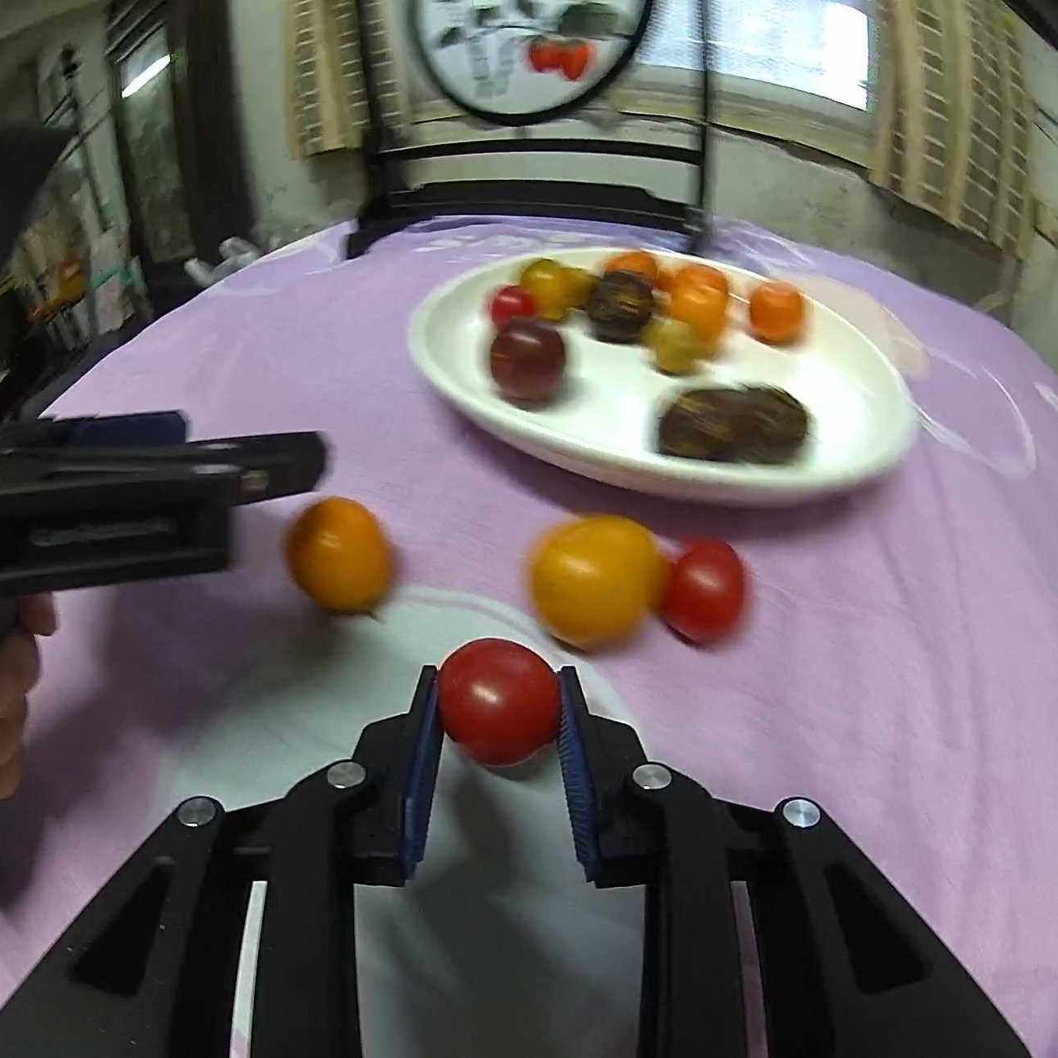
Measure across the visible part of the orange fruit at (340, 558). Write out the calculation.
True span ≈ 3.4 cm
Edge pixels: (305, 594), (379, 520)
Span in pixels = √((379 - 305)² + (594 - 520)²) = 105 px
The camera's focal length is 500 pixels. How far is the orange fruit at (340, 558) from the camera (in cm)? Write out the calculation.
Depth = focal length × true span / span in pixels = 500 × 3.4 / 105 = 16.2 cm
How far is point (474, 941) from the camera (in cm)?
9.8
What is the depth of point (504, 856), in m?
0.113
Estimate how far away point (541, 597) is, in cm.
14.0
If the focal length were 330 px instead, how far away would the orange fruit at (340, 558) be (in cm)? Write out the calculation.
Depth = focal length × true span / span in pixels = 330 × 3.4 / 105 = 10.7 cm
